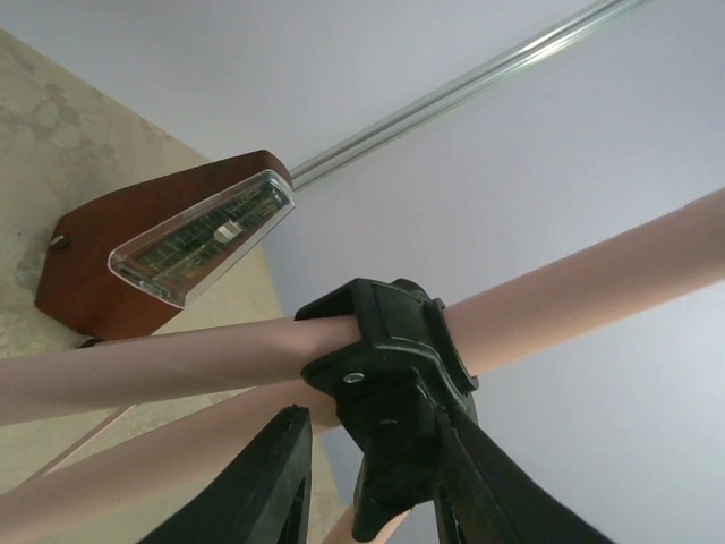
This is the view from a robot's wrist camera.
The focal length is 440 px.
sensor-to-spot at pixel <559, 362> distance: 0.611 m
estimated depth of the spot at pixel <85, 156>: 0.439 m
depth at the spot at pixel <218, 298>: 0.547 m
